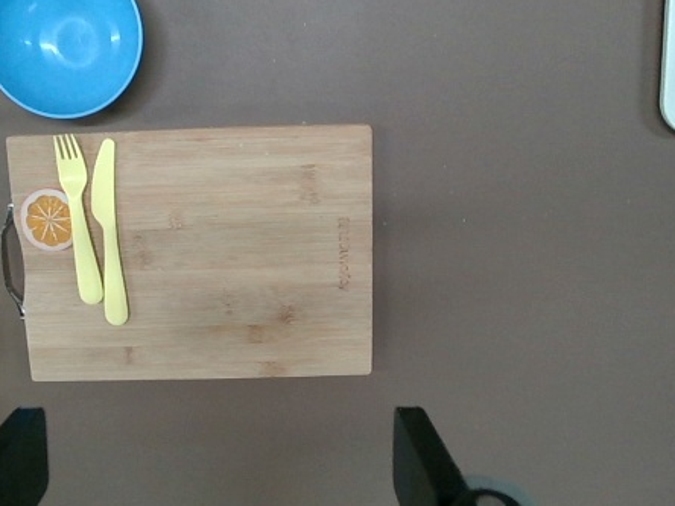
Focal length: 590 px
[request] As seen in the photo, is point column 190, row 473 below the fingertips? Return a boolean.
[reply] true
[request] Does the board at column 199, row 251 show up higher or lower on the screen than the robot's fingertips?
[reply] higher
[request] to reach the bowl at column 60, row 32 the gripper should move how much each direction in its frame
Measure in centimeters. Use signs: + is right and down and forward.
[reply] -16.3, -17.5, 36.2
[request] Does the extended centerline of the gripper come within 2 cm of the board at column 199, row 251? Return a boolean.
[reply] false
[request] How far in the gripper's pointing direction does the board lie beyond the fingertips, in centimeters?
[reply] 37.8
